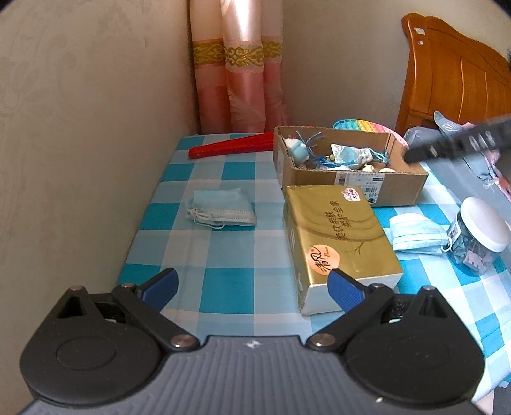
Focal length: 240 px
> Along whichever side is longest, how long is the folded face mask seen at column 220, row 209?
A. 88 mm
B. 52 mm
A. 88 mm
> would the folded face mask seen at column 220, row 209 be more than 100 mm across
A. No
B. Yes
A. No
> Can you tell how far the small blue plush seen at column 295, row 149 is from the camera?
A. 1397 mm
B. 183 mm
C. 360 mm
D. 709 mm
C. 360 mm
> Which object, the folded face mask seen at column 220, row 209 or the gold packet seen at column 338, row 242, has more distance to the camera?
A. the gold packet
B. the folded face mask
B. the folded face mask
